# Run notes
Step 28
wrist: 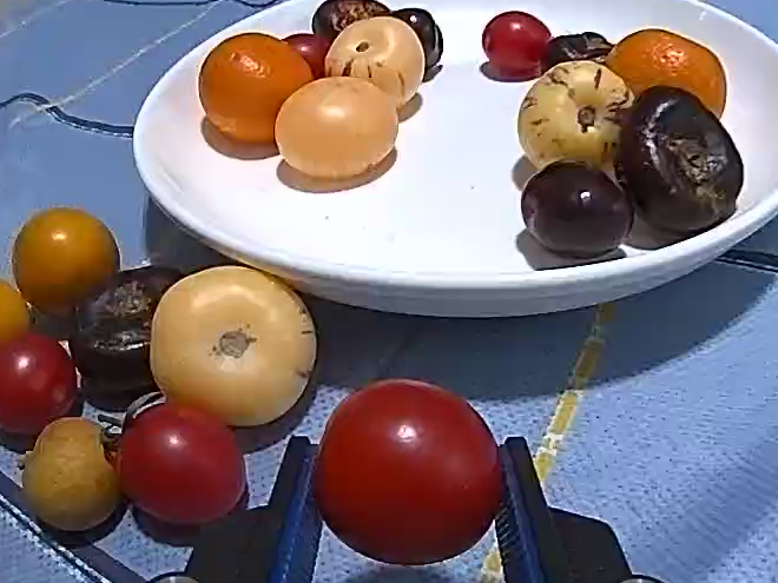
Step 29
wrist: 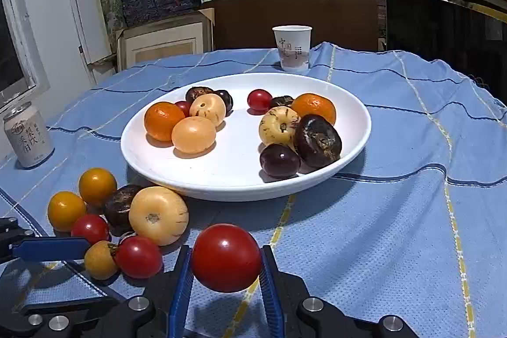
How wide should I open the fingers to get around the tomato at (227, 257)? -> 2.9 centimeters
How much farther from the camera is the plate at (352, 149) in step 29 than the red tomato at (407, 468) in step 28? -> 9.9 centimeters
